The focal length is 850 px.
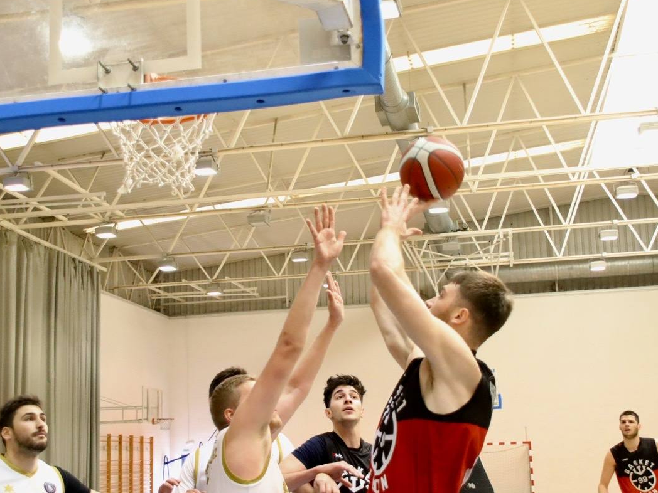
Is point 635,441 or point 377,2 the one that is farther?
point 635,441

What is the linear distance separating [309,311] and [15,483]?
2526mm

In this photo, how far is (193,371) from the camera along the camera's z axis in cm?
2395

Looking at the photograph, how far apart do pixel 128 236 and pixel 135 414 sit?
14.8 ft

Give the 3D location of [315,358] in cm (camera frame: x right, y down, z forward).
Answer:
(-7, 56, 425)

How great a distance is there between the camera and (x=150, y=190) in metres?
16.7

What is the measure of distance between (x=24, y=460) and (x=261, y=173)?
1108 cm

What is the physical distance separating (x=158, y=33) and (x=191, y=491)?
85.4 inches

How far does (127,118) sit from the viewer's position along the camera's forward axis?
3.83 m

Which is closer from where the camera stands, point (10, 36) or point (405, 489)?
point (405, 489)

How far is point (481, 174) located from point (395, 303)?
467 inches

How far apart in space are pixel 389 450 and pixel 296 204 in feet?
42.7

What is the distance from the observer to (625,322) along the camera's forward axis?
2207 cm

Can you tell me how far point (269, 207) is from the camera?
15932 millimetres

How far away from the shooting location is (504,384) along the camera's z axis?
73.1 ft

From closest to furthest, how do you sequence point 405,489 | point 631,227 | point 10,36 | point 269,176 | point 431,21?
point 405,489
point 10,36
point 431,21
point 269,176
point 631,227

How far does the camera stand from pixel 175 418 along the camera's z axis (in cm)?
2350

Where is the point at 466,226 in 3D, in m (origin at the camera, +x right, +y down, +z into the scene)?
(3.14, -0.45, 19.63)

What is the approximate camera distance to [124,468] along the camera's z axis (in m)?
19.8

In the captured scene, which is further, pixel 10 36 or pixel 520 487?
pixel 520 487

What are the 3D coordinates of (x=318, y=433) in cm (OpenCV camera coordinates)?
(-29, 492, 2244)

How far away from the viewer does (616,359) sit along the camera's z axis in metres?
21.9

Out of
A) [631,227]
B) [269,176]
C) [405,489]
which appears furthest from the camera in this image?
[631,227]
